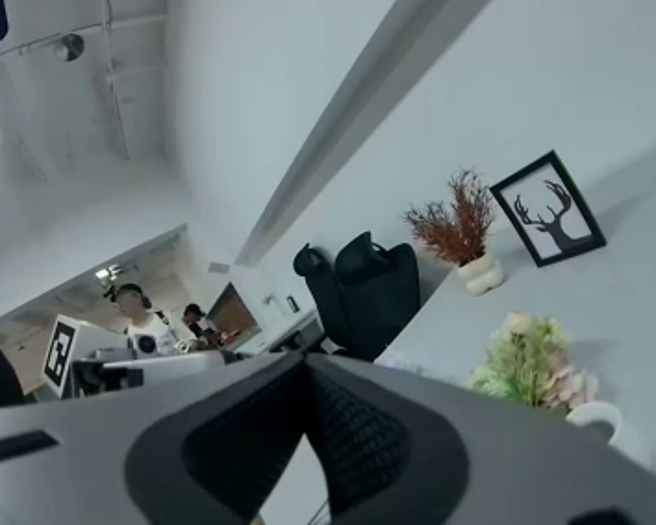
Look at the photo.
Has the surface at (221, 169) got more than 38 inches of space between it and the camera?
yes

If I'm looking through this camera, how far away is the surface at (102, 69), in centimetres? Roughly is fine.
150 centimetres

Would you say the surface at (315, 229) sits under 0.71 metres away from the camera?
no

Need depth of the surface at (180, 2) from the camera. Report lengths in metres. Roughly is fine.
1.13 metres

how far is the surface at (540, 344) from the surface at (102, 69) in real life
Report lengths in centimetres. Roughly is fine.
284 centimetres

